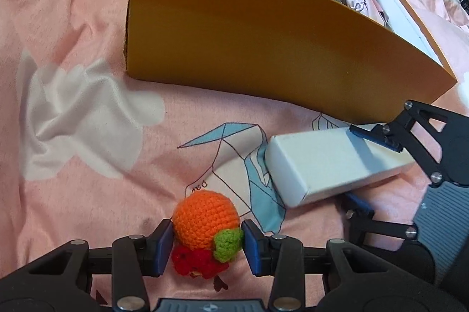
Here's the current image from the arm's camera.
Which one is farther, camera-wise: the orange crocheted yarn ball or the pink printed cotton bedspread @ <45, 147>? the pink printed cotton bedspread
Looking at the picture, what's the actual width of the orange crocheted yarn ball? about 37 mm
Estimate the real-world distance between the orange box @ <208, 23> and the pink printed cotton bedspread @ <45, 147>. about 144 mm
